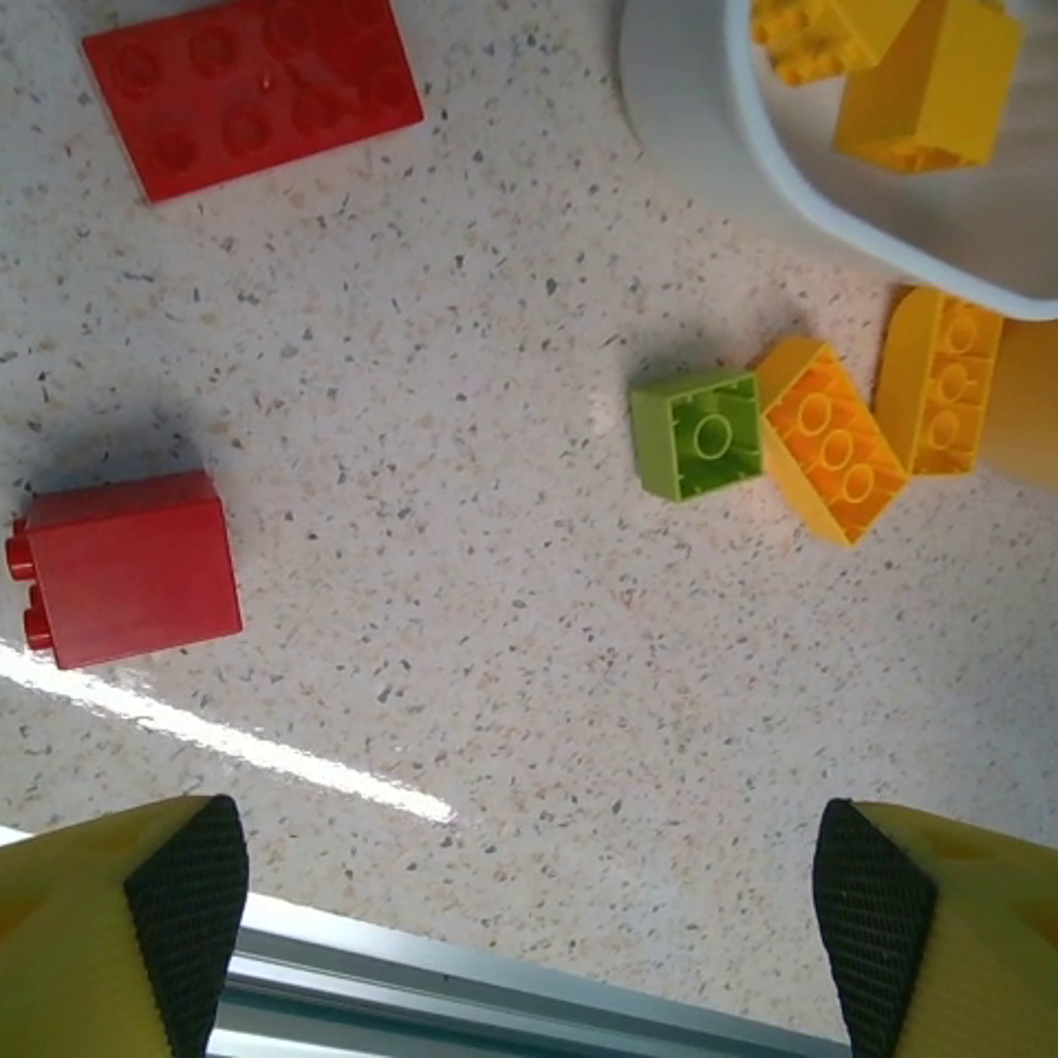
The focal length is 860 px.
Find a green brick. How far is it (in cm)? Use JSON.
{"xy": [699, 433], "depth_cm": 25.6}
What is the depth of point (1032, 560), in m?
0.362
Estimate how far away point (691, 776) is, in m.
0.308
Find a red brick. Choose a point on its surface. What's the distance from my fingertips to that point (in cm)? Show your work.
Where the fingertips would meet: at (529, 842), depth ≈ 9.3 cm
Red brick: at (133, 567), depth ≈ 17.9 cm
Ahead = object depth − fingertip depth = 17.9 − 9.3 = 8.6 cm
Right of the fingertips ≈ -8.2 cm
Down from the fingertips ≈ -2.6 cm
Straight-line distance = √(ahead² + right² + down²) = √(8.6² + (-8.2)² + (-2.6)²) = 12.2 cm
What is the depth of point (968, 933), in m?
0.062
